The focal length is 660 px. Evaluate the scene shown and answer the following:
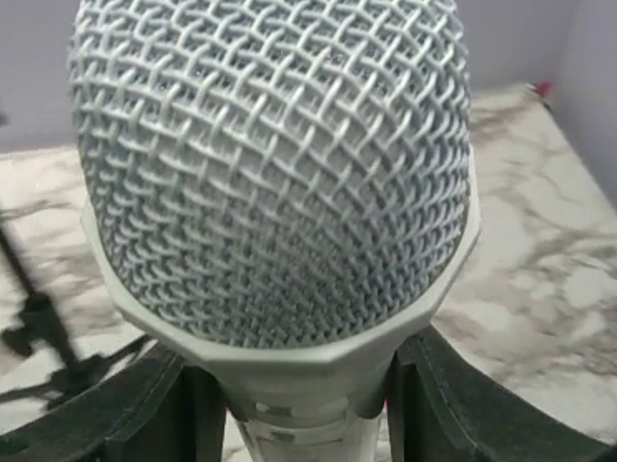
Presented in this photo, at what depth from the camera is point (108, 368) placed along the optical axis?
471 millimetres

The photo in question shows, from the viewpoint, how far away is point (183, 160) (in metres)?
0.064

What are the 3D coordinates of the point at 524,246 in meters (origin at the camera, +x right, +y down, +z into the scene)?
(0.204, 0.015, 0.608)

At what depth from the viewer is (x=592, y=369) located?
0.526 metres

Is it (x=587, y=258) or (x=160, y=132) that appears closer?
(x=160, y=132)

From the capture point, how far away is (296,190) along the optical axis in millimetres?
63

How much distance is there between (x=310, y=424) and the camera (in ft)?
0.364

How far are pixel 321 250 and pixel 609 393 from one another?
20.56 inches

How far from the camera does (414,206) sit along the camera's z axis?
7.0 cm

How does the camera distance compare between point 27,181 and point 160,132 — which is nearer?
point 160,132

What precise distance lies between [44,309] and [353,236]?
34.6 centimetres

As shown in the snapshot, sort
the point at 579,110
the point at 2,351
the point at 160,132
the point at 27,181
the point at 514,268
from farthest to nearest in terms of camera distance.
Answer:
1. the point at 579,110
2. the point at 27,181
3. the point at 514,268
4. the point at 2,351
5. the point at 160,132

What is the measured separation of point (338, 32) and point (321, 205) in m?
0.017

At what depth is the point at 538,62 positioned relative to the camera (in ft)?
2.467

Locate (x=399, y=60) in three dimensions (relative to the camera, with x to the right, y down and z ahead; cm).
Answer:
(0.9, -1.7, 6.3)

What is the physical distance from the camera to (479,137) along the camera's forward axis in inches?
27.75

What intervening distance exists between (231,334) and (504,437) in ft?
0.112
